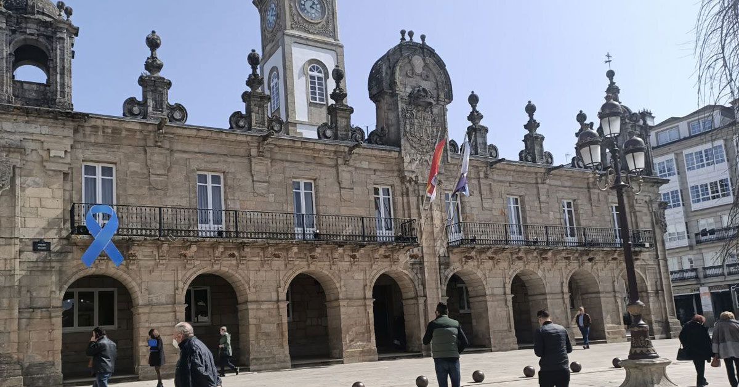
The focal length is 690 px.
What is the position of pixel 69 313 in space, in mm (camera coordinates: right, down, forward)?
(-8480, 3383, 19422)

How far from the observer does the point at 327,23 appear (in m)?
35.4

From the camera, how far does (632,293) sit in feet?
37.6

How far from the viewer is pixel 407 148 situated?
78.1ft

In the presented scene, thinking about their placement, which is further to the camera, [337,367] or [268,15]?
[268,15]

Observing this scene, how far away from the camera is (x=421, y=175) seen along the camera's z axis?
23922mm

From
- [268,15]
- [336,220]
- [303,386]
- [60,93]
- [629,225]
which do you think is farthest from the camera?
[268,15]

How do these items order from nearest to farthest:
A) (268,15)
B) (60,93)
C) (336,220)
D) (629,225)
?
(60,93) < (336,220) < (629,225) < (268,15)

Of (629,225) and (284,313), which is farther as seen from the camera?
(629,225)

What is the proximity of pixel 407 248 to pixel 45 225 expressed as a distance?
1093 cm

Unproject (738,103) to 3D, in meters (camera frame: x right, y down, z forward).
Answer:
(2.88, -0.70, 5.36)

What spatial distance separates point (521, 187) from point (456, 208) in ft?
10.9

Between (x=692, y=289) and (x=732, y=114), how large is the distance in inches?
1673

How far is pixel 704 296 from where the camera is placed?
111ft

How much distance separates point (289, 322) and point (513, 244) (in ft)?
27.7

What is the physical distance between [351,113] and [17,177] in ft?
34.3

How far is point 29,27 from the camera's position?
18.1 m

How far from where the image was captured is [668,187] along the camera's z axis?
46406mm

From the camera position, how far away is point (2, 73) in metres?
17.6

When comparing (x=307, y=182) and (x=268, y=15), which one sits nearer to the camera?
(x=307, y=182)

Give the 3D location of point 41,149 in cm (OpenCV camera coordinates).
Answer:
(-840, -113, 1761)

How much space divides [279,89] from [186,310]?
1484cm

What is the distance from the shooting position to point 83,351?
19.2 m
